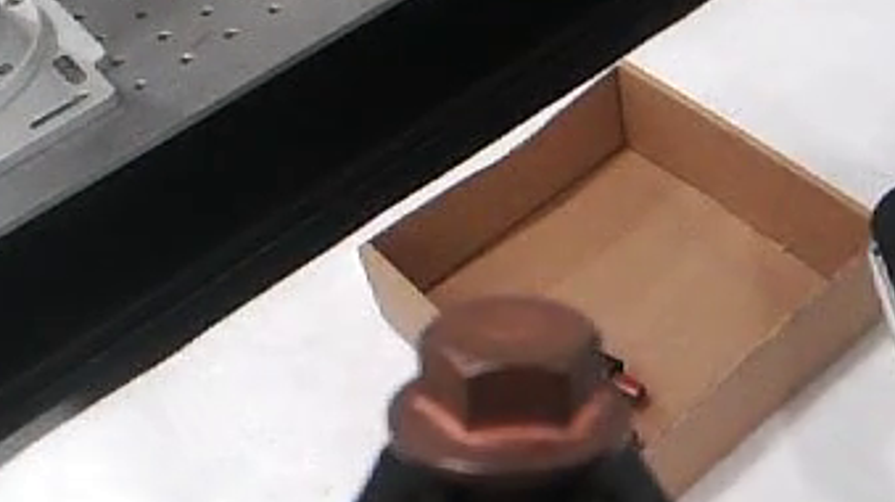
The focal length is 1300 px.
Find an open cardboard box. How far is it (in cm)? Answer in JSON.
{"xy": [764, 358], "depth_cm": 46.2}
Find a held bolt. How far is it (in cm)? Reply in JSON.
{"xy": [492, 387], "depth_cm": 10.0}
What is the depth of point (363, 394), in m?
0.531
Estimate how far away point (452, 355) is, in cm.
10.1
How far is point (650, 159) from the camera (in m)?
0.587
